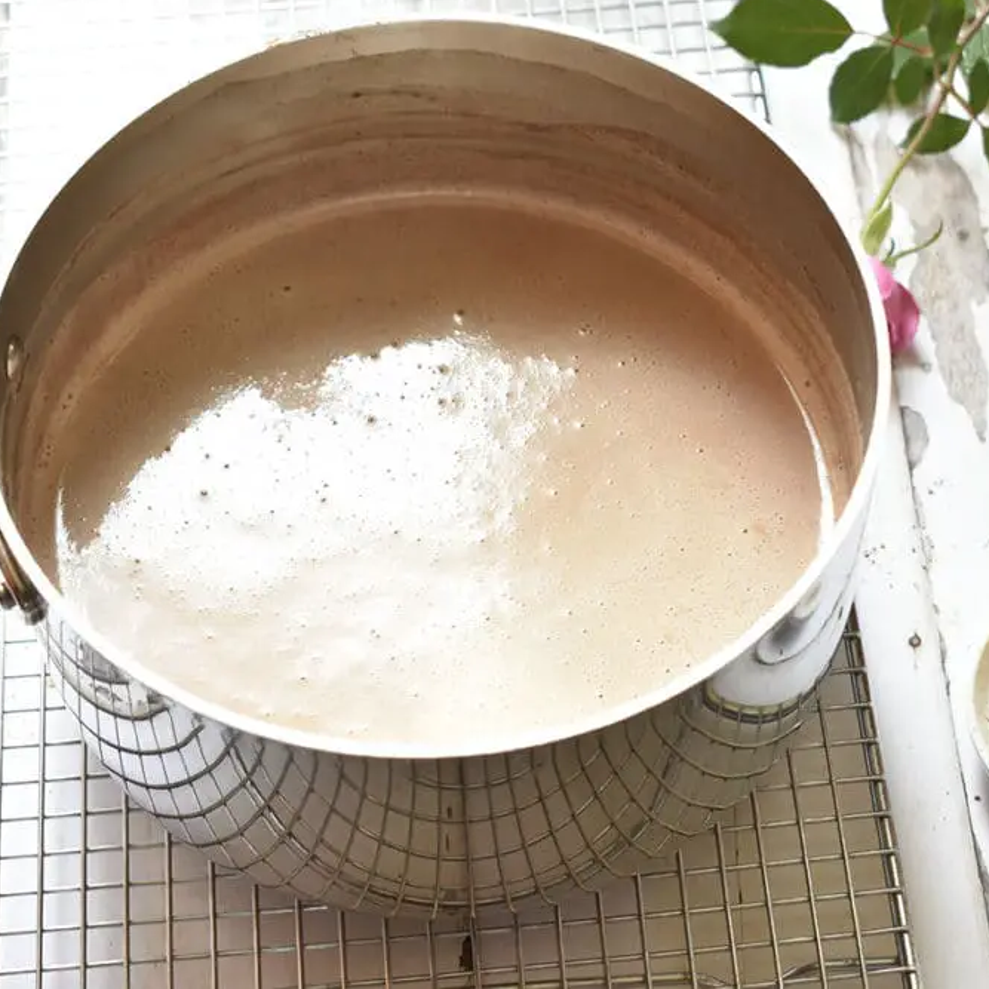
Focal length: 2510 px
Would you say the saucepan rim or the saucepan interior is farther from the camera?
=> The saucepan interior
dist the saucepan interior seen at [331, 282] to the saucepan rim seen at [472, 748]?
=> Approx. 19.7 cm
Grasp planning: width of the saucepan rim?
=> Approx. 19.0 cm
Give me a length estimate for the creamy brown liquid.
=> Approx. 20.0 cm
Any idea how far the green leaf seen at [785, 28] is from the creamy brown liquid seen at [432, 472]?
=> Approx. 15.1 cm
